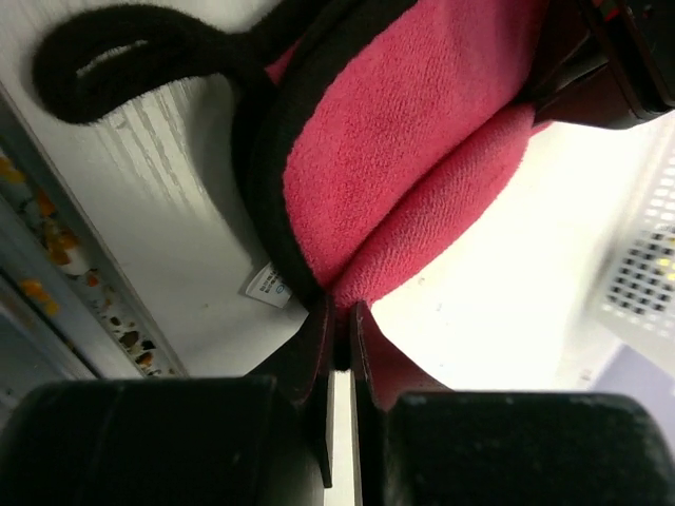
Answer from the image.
Work out how far the spot at pixel column 494, row 73 is from the camera's viewpoint.
A. 21.7 centimeters B. 15.3 centimeters
-> B
Please compare the spot at pixel column 273, row 30 and the spot at pixel column 485, row 137 and say which is nearer to the camera.
A. the spot at pixel column 273, row 30 B. the spot at pixel column 485, row 137
-> A
Range to the spot at pixel column 75, row 331?
A. 1.7 centimeters B. 12.5 centimeters C. 6.4 centimeters D. 3.3 centimeters
-> B
Report the depth value at the small label at column 269, row 283.
A. 7.0 centimeters B. 3.3 centimeters C. 30.8 centimeters D. 14.6 centimeters
-> D
From the camera, how far is the spot at pixel column 87, row 281?
A. 8.0 centimeters B. 12.2 centimeters
-> B
